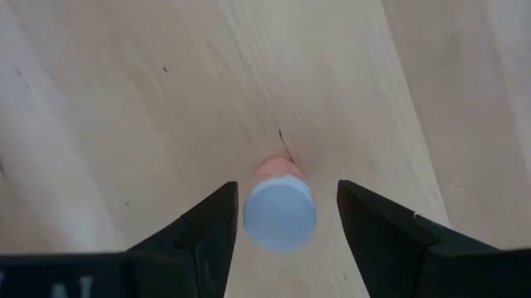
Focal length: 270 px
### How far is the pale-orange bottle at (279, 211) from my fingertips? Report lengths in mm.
15

